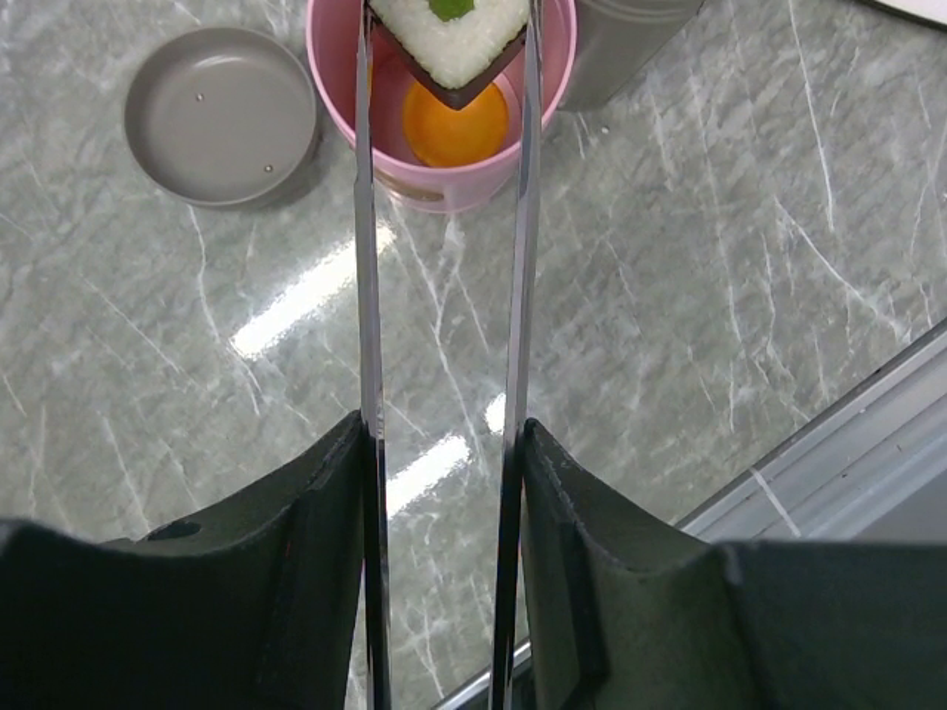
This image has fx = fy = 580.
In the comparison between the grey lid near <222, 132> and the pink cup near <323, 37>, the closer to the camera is the pink cup.
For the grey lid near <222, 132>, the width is 4 in.
